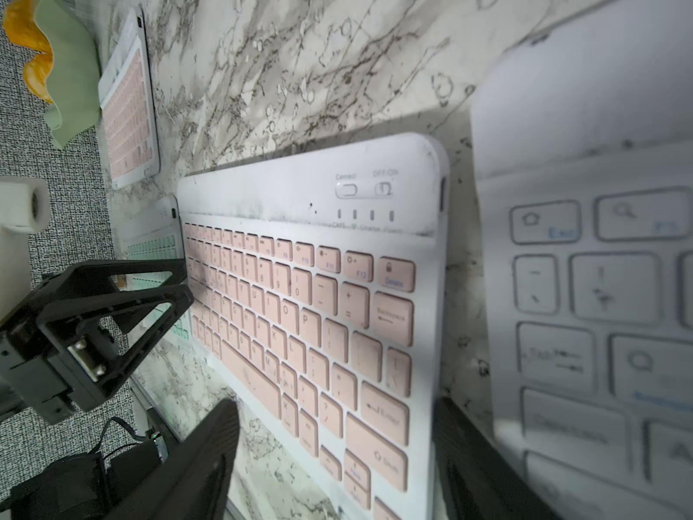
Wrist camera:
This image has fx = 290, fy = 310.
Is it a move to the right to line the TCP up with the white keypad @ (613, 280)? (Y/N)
Y
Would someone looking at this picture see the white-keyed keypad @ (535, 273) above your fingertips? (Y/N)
Y
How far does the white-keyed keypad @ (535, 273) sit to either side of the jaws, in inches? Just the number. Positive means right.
+2.1
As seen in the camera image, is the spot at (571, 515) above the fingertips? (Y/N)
N
